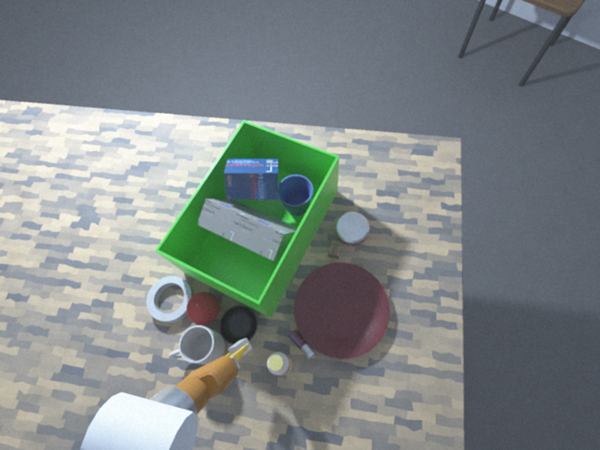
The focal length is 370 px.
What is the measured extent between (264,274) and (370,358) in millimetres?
321

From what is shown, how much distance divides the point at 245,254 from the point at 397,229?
15.73 inches

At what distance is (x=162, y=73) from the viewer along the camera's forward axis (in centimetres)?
231.5

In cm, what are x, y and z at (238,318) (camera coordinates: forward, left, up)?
(88.2, 14.7, -22.5)

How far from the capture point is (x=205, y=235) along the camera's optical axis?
3.150ft

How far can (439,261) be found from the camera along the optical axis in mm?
905

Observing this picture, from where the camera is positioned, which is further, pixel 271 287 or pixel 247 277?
pixel 247 277

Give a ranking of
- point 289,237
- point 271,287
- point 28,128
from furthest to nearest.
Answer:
point 28,128 > point 289,237 > point 271,287

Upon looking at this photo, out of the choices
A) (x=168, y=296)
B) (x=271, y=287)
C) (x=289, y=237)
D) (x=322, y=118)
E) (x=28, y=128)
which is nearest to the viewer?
(x=271, y=287)

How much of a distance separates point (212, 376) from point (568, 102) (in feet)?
7.64

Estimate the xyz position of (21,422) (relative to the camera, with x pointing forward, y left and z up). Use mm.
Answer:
(830, 633, -449)

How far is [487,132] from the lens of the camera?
6.445ft

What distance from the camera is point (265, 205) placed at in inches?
39.29

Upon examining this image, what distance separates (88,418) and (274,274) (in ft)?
1.79

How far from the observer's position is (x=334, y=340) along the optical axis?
33.16 inches

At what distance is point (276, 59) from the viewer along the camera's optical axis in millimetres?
2288

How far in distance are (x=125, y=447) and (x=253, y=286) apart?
49.7 cm

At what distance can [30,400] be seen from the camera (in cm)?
84.7

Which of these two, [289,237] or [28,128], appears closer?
[289,237]

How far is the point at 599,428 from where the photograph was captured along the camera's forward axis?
4.611 feet

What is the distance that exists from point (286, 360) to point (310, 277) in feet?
0.68

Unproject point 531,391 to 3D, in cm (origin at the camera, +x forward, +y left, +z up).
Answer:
(147.1, -93.1, -67.1)
